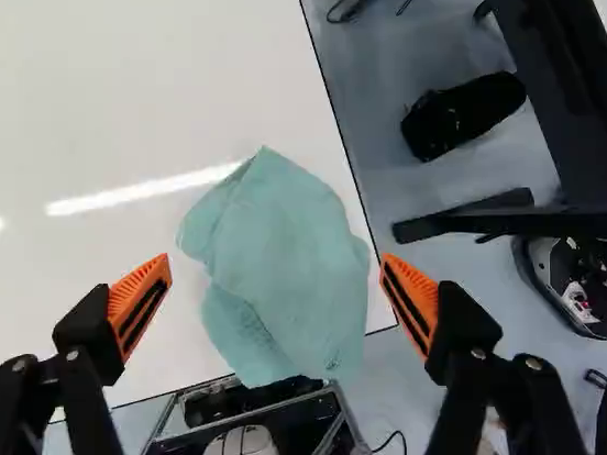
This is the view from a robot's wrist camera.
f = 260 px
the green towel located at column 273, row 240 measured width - 16.4 centimeters
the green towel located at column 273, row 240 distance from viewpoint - 23.7 centimeters
